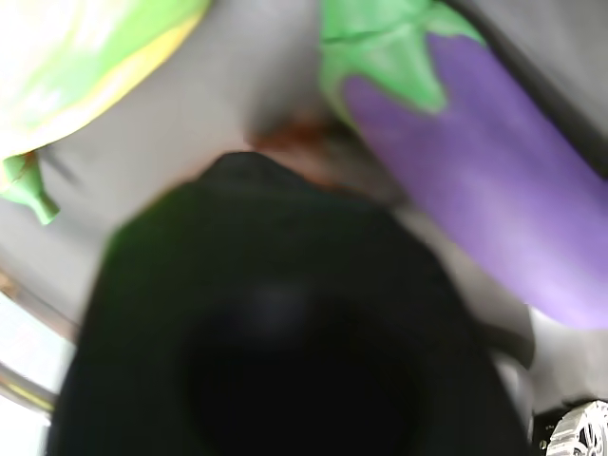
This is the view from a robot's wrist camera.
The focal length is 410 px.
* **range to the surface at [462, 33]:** 6.8 cm
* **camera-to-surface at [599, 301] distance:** 8.4 cm
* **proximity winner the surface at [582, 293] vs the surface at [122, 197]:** the surface at [582, 293]
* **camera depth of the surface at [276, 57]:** 9.9 cm
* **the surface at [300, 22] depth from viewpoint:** 8.9 cm
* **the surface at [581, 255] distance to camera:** 8.0 cm
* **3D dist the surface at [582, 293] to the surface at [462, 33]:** 7.3 cm
